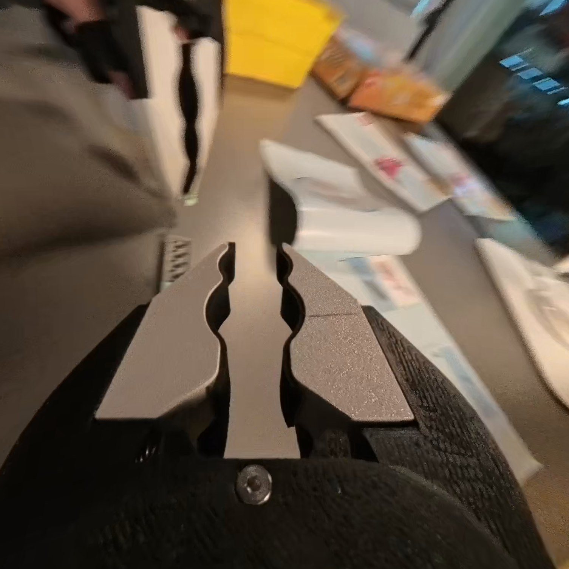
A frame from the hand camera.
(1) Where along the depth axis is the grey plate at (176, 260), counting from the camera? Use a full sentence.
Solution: The z-distance from the camera to the grey plate at (176, 260) is 19.1 cm.
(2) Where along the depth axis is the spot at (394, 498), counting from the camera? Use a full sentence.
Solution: The z-distance from the camera to the spot at (394, 498) is 5.2 cm.
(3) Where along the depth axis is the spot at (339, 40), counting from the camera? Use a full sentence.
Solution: The z-distance from the camera to the spot at (339, 40) is 50.1 cm.
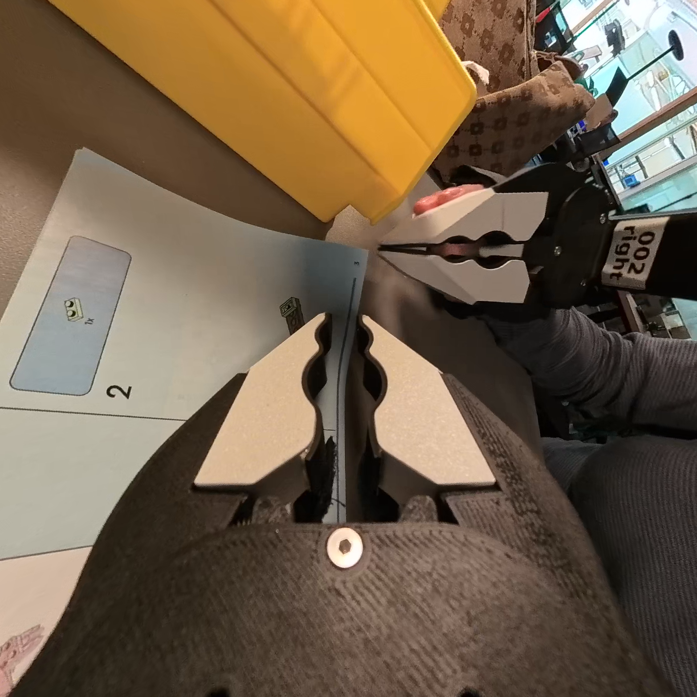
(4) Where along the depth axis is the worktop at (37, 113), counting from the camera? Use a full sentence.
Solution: The z-distance from the camera to the worktop at (37, 113) is 10.5 cm.
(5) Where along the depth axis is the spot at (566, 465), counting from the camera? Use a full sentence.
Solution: The z-distance from the camera to the spot at (566, 465) is 38.4 cm.
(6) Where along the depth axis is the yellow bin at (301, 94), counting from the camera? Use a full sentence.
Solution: The z-distance from the camera to the yellow bin at (301, 94) is 12.6 cm.
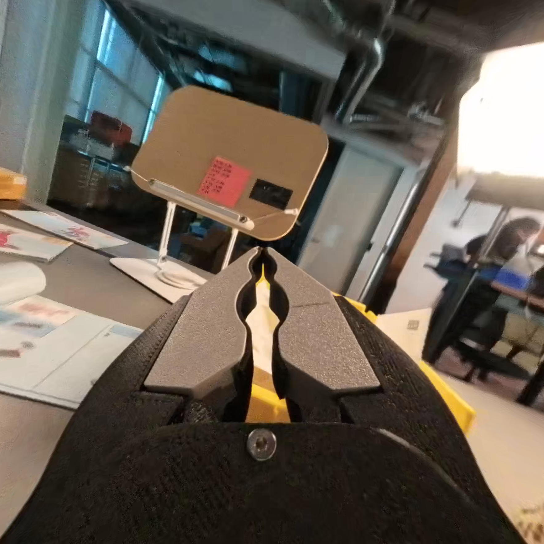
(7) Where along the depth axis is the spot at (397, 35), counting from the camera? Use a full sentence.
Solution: The z-distance from the camera to the spot at (397, 35) is 255.6 cm.
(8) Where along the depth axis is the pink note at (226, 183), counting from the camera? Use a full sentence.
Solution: The z-distance from the camera to the pink note at (226, 183) is 45.4 cm.
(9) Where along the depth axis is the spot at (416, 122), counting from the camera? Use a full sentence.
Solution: The z-distance from the camera to the spot at (416, 122) is 282.8 cm.
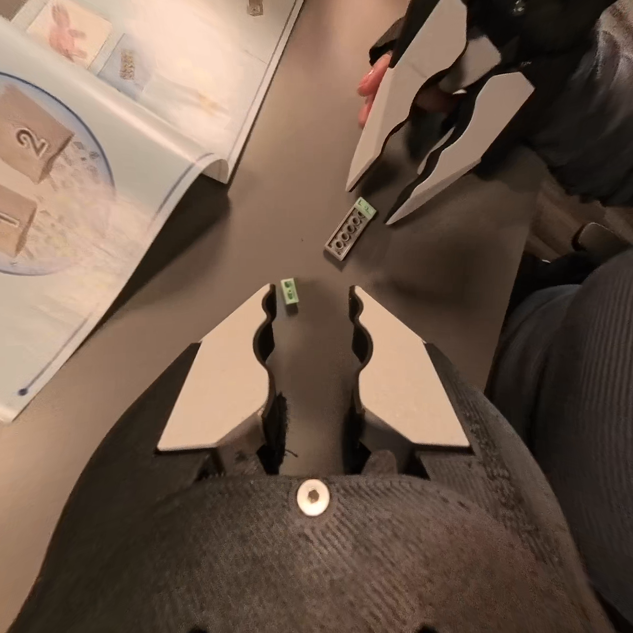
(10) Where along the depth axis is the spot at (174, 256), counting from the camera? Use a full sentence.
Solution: The z-distance from the camera to the spot at (174, 256) is 15.6 cm.
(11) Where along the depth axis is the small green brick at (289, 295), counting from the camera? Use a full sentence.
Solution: The z-distance from the camera to the small green brick at (289, 295) is 17.3 cm.
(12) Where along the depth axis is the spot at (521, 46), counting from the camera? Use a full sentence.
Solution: The z-distance from the camera to the spot at (521, 46) is 14.2 cm.
